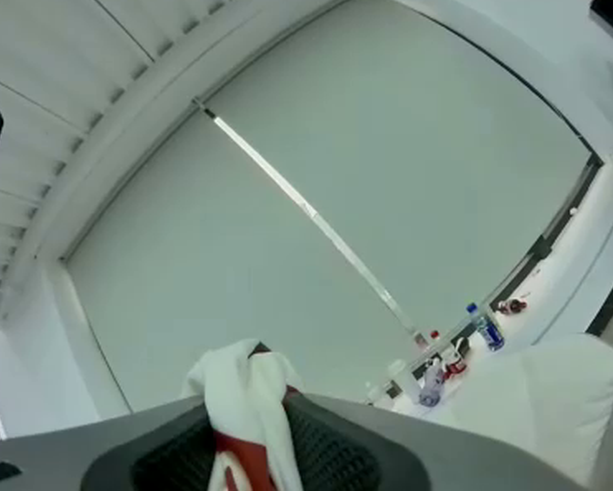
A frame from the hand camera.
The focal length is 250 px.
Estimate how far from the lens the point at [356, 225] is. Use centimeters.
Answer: 132.9cm
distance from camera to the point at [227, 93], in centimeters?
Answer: 166.7cm
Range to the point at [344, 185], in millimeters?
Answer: 1385mm
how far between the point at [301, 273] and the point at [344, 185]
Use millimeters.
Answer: 533mm
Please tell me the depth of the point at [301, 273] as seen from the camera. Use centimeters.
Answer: 131.2cm
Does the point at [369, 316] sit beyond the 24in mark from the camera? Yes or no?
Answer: Yes
